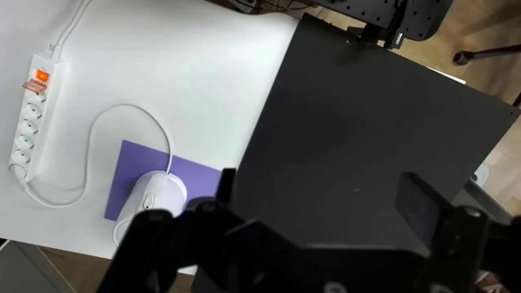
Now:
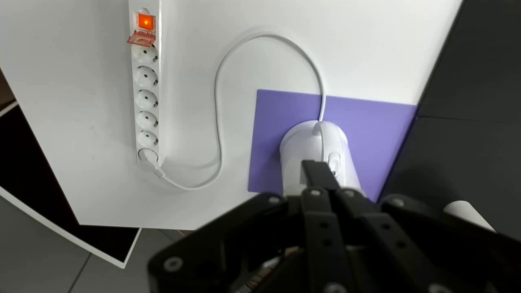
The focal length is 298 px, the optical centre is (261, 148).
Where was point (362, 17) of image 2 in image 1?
[199, 111]
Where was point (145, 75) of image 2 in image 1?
[32, 110]
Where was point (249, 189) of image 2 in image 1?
[105, 216]
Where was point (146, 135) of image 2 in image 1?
[22, 154]
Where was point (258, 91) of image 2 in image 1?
[123, 141]
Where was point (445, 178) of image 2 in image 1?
hidden
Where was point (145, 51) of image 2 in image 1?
[37, 93]
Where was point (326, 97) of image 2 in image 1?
[172, 156]
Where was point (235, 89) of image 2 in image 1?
[105, 136]
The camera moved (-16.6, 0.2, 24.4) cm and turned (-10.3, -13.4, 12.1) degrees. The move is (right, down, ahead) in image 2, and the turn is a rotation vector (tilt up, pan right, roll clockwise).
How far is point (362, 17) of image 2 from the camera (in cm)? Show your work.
Match in image 1: (199, 111)
Lens distortion: small
With the camera's turn undone = (199, 111) rotated by (10.3, 13.4, -12.1) degrees = (256, 63)
Parallax in x = 256 − 362 = -106 px
Pixels from centre = 256 − 261 = -5 px
Depth = (focal length × move right − pixels from centre × move ahead) / parallax = (298 × (-16.6) − (-5) × 24.4) / (-106) = (-4946.8 − (-122)) / (-106) = -4824.8 / (-106) = 45.5 cm
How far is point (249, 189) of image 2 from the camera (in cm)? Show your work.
Match in image 1: (105, 216)
Lens distortion: small
With the camera's turn undone = (105, 216) rotated by (10.3, 13.4, -12.1) degrees = (198, 179)
Parallax in x = 198 − 249 = -51 px
Pixels from centre = 198 − 261 = -63 px
Depth = (focal length × move right − pixels from centre × move ahead) / parallax = (298 × (-16.6) − (-63) × 24.4) / (-51) = (-4946.8 − (-1537.2)) / (-51) = -3409.6 / (-51) = 66.9 cm
